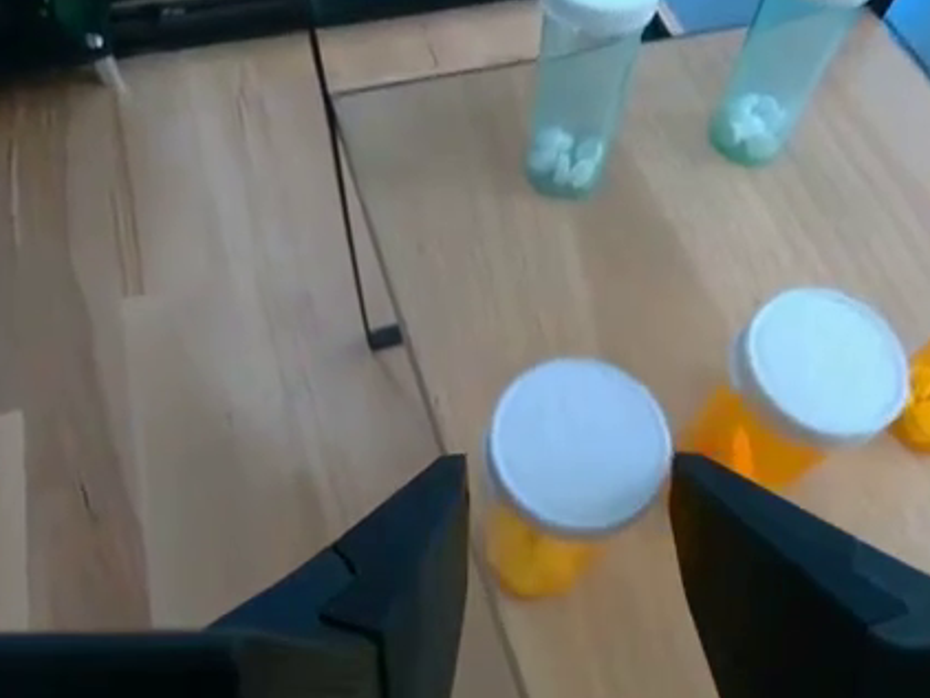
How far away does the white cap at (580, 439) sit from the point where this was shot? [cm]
10.3 cm.
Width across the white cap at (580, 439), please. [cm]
2.6 cm.
